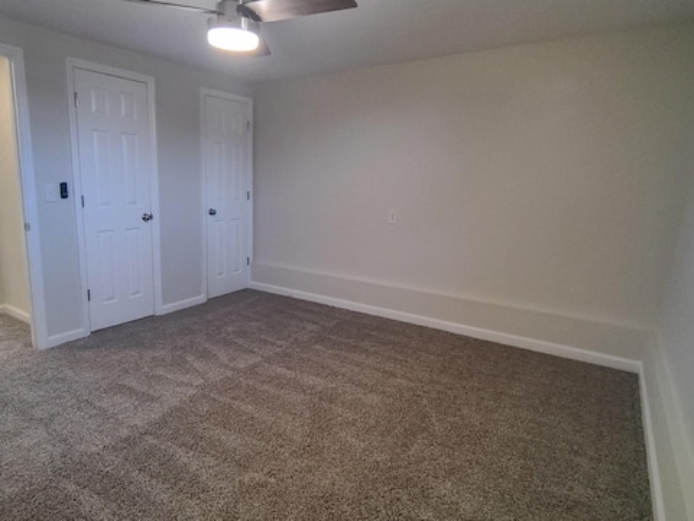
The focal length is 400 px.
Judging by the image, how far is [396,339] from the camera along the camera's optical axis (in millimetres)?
3550

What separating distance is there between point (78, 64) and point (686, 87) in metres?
4.26

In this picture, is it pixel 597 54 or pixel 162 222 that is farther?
pixel 162 222

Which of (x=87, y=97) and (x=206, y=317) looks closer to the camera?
(x=87, y=97)

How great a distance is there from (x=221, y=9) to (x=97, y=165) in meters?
1.91

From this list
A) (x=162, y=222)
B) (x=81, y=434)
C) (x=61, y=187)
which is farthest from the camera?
(x=162, y=222)

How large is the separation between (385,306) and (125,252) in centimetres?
254

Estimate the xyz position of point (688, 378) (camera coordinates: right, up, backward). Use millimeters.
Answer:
(1506, -526, -1976)

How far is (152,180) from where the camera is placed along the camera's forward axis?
3552mm

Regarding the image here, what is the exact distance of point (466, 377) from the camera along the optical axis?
2.95m

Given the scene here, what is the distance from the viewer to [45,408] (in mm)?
2161

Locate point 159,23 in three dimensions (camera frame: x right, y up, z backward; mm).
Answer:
(-1276, 1605, -2592)

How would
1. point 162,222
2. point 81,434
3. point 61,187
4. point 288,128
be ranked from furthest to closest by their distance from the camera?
1. point 288,128
2. point 162,222
3. point 61,187
4. point 81,434

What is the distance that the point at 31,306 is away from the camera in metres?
2.83

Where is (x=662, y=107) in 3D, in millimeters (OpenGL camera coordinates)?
(2081, 1018, -2937)

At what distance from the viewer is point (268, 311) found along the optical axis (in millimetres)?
4068

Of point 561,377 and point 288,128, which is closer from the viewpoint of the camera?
point 561,377

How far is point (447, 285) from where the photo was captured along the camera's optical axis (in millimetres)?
3826

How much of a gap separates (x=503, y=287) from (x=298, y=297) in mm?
2148

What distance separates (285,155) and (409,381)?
2831mm

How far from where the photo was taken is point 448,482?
6.23 ft

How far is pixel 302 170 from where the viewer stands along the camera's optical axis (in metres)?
4.39

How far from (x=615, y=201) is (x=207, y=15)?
310 cm
